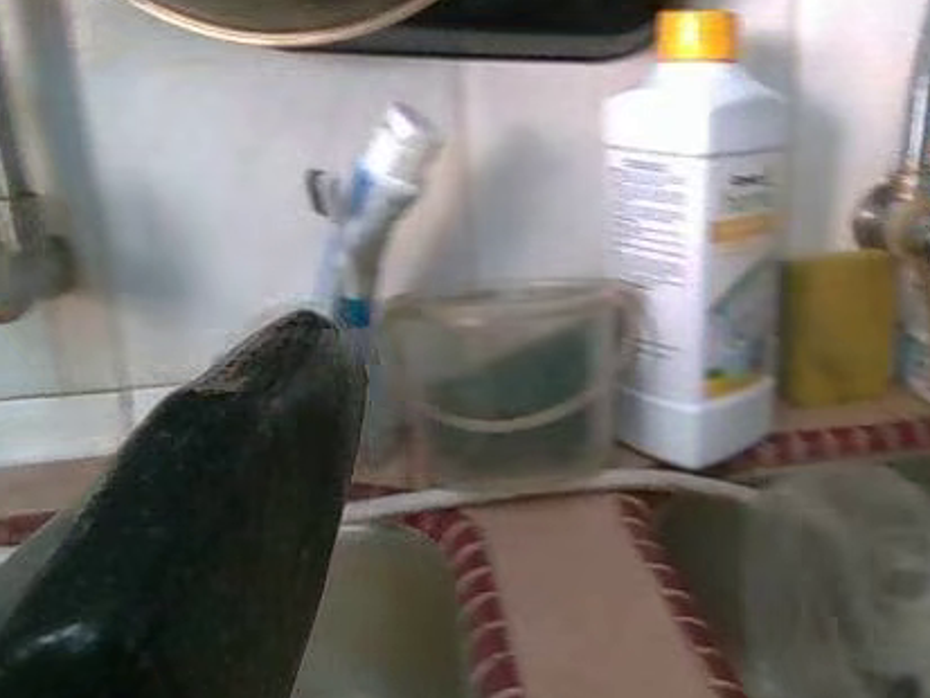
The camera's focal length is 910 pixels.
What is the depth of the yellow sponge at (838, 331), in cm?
55.5
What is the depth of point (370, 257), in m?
0.43
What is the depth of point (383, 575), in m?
0.43
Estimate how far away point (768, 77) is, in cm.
52.6
